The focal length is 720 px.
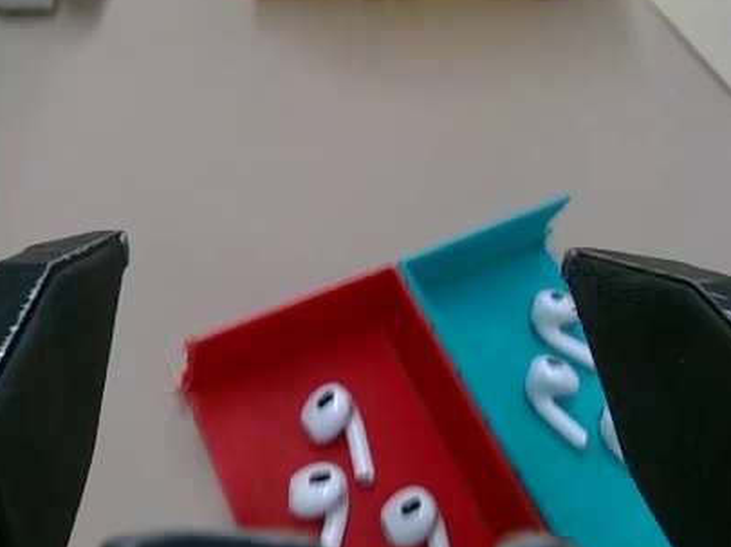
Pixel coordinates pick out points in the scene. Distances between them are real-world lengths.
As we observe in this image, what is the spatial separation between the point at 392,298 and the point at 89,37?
17.4 cm

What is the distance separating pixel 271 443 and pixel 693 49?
0.271 m

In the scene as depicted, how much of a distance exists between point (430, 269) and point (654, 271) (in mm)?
162

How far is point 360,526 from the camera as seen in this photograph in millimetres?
210

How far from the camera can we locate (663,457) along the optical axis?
0.276 ft

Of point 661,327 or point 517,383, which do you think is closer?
point 661,327

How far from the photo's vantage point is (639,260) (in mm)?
93

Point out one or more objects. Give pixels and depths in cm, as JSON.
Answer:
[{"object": "earbuds", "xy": [316, 490], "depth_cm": 20.7}]

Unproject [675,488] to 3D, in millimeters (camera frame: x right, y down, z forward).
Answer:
(33, 23, 82)

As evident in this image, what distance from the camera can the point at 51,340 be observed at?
6.9 centimetres

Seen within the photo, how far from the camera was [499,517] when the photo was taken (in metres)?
0.208

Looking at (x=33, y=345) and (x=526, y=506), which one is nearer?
(x=33, y=345)

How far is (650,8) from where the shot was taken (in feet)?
1.169

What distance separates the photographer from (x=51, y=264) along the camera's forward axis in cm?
7.3

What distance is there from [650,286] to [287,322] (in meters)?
0.150

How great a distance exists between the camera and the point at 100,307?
0.286 feet

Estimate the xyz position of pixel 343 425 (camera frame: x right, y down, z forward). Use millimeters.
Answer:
(-7, 46, 219)

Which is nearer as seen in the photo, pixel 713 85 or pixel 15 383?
pixel 15 383
